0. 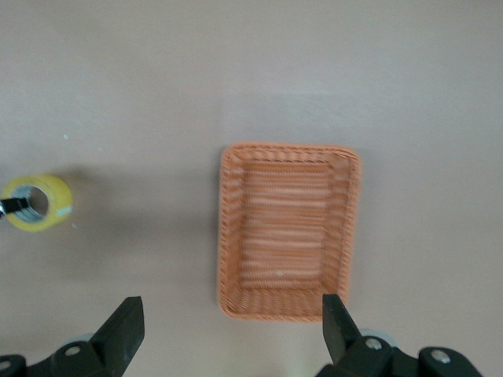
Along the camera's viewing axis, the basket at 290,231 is 61 cm out.
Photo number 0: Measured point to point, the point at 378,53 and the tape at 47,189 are 66 cm apart.
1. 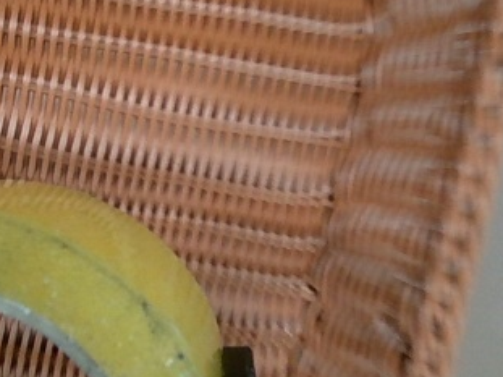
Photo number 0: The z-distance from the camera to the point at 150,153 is 58 cm.
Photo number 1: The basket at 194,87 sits 24 cm from the camera.
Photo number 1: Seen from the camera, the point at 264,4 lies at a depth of 24 cm.
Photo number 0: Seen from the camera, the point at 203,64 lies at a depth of 55 cm.
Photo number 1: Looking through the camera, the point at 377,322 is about 23 cm away.
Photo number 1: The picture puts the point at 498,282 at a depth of 27 cm.
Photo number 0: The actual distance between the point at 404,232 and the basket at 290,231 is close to 23 cm.
